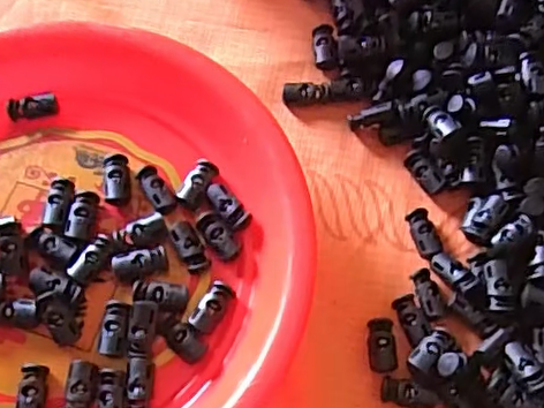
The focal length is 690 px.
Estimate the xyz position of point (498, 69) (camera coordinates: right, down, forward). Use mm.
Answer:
(123, -73, 383)

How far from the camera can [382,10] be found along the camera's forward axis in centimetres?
41.5

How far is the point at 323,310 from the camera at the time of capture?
36.0 centimetres

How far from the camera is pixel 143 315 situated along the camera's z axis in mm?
328

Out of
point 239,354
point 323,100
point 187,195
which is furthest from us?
point 323,100

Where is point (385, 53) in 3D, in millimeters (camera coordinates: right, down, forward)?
(66, -87, 410)

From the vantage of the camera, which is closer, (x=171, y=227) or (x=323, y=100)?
(x=171, y=227)

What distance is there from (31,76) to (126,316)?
5.88 inches

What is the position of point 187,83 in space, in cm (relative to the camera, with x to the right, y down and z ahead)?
(-4.6, -6.5, 38.2)

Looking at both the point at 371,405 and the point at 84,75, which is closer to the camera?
the point at 371,405

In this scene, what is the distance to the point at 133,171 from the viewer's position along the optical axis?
0.37m

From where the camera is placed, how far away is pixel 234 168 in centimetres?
37.5

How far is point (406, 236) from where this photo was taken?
378mm

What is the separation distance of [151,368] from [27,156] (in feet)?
0.47

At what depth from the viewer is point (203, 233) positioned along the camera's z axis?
357 mm

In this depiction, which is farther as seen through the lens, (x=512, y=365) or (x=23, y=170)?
(x=23, y=170)

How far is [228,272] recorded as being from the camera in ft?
1.16

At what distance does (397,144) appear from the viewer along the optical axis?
398 millimetres

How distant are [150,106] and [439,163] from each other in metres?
0.17

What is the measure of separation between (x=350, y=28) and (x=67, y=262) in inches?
8.50

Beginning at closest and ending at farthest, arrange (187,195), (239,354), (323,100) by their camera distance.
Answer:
1. (239,354)
2. (187,195)
3. (323,100)

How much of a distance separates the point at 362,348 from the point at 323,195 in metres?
0.09

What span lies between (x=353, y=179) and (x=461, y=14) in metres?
0.11
